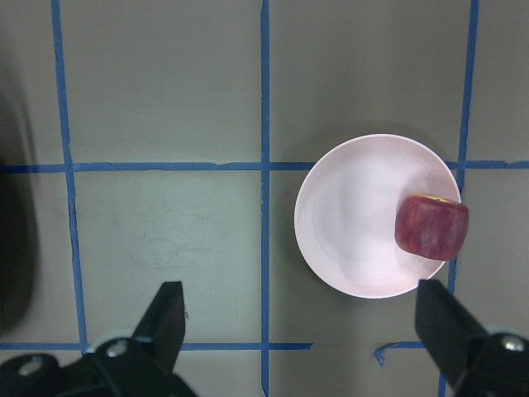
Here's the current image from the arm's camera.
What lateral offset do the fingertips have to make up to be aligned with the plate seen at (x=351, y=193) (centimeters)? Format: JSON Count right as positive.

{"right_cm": 7.9}

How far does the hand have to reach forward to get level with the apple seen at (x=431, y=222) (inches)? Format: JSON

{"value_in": 9.7}

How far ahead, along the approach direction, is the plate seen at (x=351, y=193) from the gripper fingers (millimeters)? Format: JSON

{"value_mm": 313}

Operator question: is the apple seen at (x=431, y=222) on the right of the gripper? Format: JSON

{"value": true}

